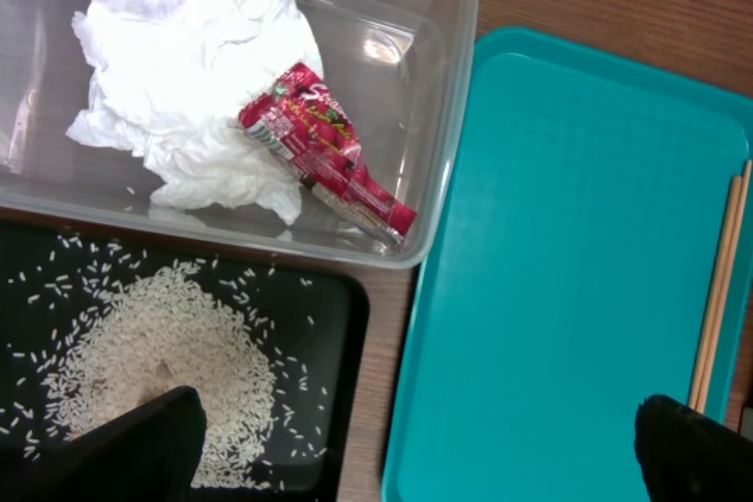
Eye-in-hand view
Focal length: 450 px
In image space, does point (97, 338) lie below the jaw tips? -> no
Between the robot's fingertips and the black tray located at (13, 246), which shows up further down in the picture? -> the robot's fingertips
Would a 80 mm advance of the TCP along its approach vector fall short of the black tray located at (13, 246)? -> yes
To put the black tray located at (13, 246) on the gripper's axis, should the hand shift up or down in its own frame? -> down
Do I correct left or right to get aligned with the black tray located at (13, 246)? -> left
